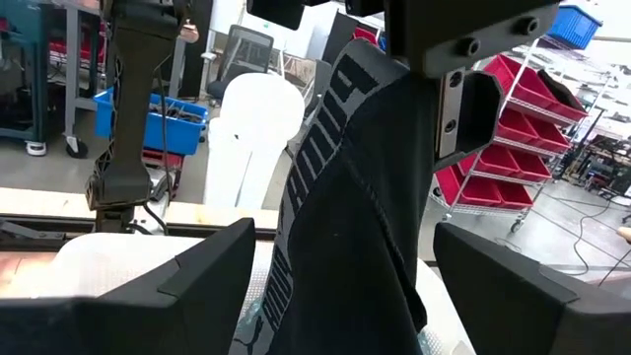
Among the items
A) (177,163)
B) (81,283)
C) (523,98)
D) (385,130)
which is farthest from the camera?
(523,98)

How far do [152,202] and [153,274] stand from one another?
0.69 meters

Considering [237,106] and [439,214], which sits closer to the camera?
[237,106]

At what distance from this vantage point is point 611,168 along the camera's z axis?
4.37 meters

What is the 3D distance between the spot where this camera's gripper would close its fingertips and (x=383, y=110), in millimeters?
45

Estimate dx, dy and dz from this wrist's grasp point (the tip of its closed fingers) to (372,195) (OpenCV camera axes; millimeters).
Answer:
(10, -13, 12)

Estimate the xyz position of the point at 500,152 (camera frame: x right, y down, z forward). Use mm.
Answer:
(1647, -250, 2850)

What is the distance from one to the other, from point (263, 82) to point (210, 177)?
2.203 feet

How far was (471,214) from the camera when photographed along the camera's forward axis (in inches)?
133.51

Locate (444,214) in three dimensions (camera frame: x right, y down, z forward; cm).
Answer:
(124.2, 33.7, 311.5)

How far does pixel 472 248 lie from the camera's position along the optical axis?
85 mm

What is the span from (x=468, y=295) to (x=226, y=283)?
0.213ft

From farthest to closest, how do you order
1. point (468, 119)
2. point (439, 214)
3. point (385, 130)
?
point (439, 214) > point (468, 119) > point (385, 130)

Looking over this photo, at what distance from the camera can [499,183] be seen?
3.13 m

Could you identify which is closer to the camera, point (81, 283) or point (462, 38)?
point (462, 38)

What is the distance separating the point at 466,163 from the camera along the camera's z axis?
2.81 meters

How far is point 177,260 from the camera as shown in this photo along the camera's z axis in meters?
0.07

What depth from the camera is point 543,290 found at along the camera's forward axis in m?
0.06

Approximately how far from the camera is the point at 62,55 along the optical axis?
2.05m

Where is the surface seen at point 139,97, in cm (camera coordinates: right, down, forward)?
(-24.3, -11.3, 43.2)

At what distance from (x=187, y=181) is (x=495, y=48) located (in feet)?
7.70

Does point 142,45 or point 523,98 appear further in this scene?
point 523,98

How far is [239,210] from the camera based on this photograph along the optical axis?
78.6 centimetres

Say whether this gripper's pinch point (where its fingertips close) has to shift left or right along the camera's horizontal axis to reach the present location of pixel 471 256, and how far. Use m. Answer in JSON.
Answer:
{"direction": "right", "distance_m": 0.031}

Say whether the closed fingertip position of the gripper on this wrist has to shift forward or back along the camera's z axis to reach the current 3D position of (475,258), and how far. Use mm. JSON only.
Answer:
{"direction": "back", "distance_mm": 26}

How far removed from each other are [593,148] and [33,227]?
591.9cm

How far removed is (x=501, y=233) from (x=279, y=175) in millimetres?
2301
